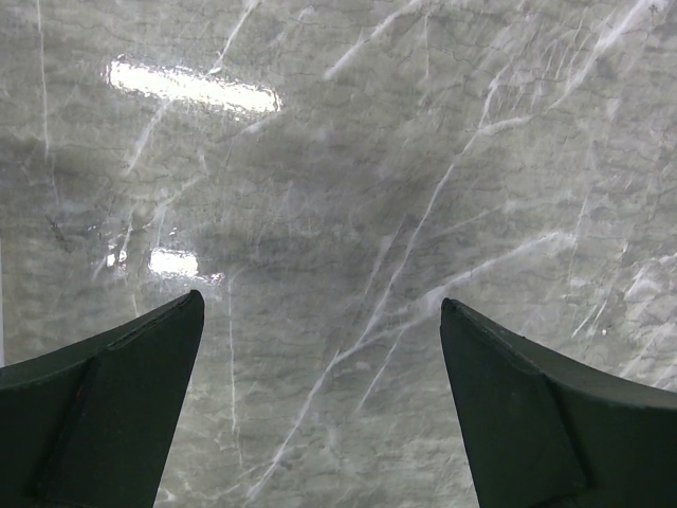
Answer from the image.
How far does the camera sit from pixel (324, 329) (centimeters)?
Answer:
Roughly 23.0cm from the viewpoint.
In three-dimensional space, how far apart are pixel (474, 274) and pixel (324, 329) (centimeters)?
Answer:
About 9.1cm apart.
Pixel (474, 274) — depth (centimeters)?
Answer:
23.6cm, roughly.
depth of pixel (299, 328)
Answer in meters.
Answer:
0.228m from the camera.
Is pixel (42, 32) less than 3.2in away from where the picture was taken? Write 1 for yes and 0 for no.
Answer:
0
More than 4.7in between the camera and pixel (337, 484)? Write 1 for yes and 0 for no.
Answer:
1
